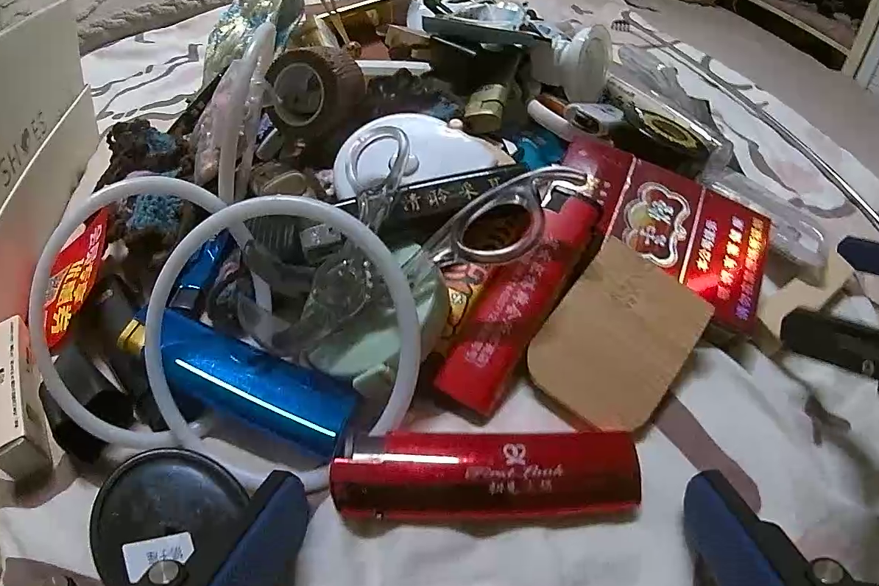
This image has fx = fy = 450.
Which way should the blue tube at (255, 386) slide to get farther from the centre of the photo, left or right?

left

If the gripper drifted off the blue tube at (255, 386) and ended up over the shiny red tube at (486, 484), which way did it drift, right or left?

right

